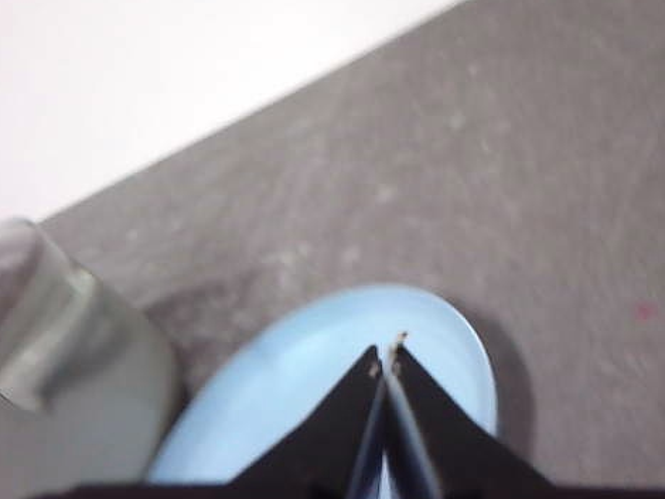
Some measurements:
Question: How far does the spot at pixel (167,142) lie from the point of view of this shot in cm? Digits only.
Answer: 89.0

Question: How far does the spot at pixel (476,167) lie from the point of view of this shot in cm? Digits only.
Answer: 44.2

Question: How far does the spot at pixel (227,81) lie from the point of view of this shot in cm? Digits only.
Answer: 82.1

Question: How far does the spot at pixel (208,50) lie from the point of view of this shot in cm? Digits only.
Answer: 79.9

